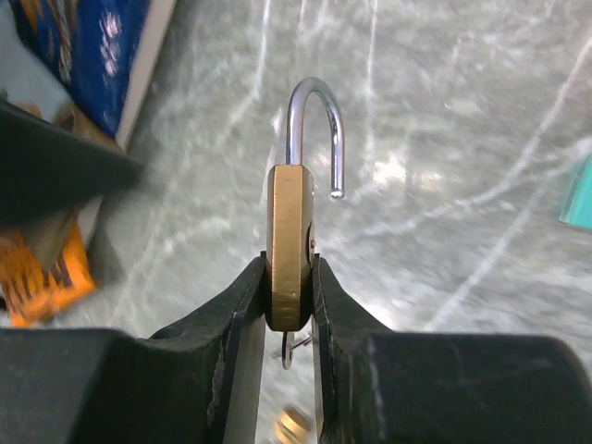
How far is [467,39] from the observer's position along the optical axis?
257mm

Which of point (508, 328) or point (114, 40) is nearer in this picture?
point (508, 328)

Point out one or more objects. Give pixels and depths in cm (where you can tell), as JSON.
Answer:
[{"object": "thin metal ring", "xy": [288, 348]}, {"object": "large brass padlock", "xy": [289, 231], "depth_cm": 11.7}]

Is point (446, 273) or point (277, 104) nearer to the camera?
point (446, 273)

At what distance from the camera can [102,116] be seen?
38.7 centimetres

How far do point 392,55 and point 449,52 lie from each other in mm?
42

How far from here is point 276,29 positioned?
1.099 feet

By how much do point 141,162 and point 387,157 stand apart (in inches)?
11.65

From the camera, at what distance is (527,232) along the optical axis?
24.2 centimetres

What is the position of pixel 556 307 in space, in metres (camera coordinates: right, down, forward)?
(0.165, 0.057, 0.235)

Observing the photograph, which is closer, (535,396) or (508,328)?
(535,396)

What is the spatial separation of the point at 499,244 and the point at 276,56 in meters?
0.248

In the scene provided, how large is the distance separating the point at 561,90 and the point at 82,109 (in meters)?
0.443

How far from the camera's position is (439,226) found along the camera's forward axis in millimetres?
269

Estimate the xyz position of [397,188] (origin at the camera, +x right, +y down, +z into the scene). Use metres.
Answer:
(0.074, -0.025, 0.284)

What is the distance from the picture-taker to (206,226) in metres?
0.381

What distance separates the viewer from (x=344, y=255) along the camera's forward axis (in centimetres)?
30.7

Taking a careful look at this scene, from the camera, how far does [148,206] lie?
16.74 inches
